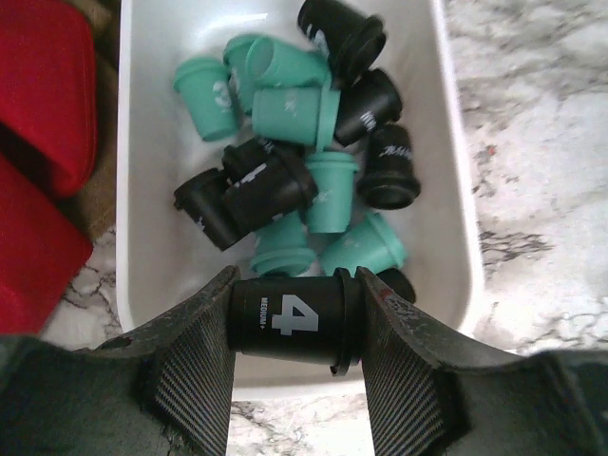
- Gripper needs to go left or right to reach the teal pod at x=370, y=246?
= right
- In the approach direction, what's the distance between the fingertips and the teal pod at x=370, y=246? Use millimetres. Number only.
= 38
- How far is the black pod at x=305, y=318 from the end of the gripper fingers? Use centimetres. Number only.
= 3.6
